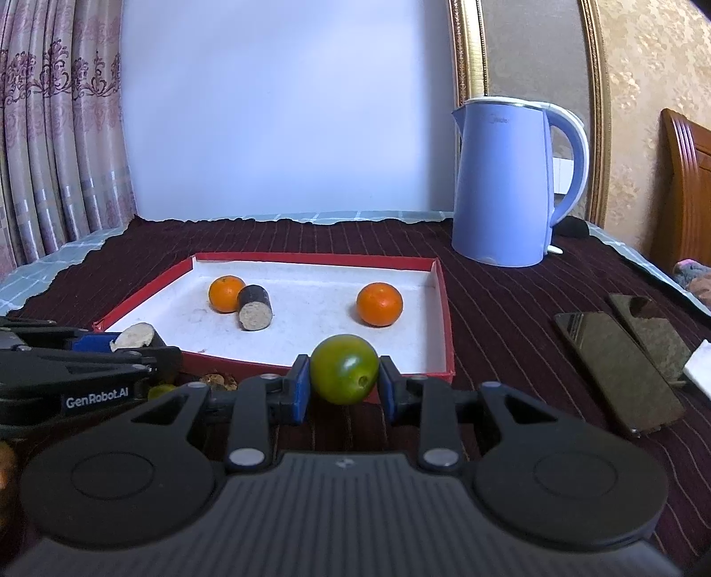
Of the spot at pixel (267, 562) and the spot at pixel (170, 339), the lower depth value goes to the spot at pixel (267, 562).
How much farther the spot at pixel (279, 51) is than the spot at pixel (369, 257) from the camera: 41.9 cm.
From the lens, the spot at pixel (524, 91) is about 60.8 cm away.
